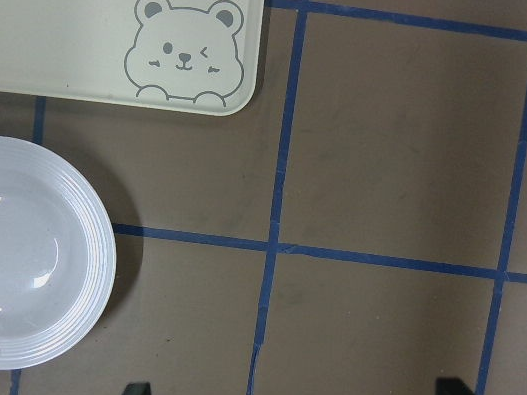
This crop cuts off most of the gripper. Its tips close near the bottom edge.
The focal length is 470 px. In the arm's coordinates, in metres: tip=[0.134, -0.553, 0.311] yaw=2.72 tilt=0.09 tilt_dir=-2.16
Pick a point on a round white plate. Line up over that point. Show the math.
Round white plate: pixel (26, 250)
Where the gripper would land: (264, 272)
Gap right in the picture ≈ -0.238 m
Gap up in the picture ≈ 0.027 m
Picture right, in the arm's axes = (cos(yaw), sin(yaw)) = (cos(2.72), sin(2.72)) = (-0.912, 0.409)
Picture up, in the arm's axes = (-sin(yaw), cos(yaw)) = (-0.409, -0.912)
Move = gap right · picture right + gap up · picture up = -0.238 · (-0.912, 0.409) + 0.027 · (-0.409, -0.912) = (0.206, -0.122) m
New position = tip + move = (0.134, -0.553) + (0.206, -0.122) = (0.340, -0.675) m
Distance to move = √(0.206² + (-0.122)²) = 0.239 m
Lined up before the move (within 0.02 m)? 0.239 ≥ 0.02, so no
